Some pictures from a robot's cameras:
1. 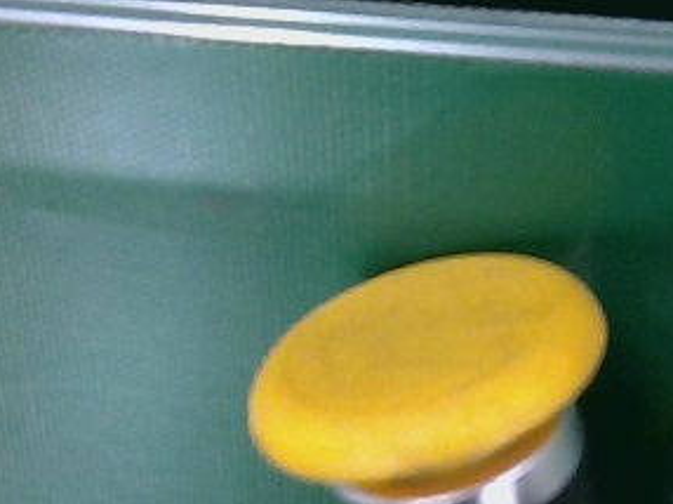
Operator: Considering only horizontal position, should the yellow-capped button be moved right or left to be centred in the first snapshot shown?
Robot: left
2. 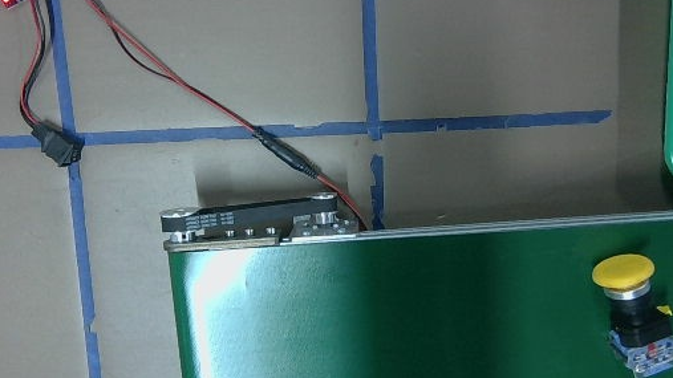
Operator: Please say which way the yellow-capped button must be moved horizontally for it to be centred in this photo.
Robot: left
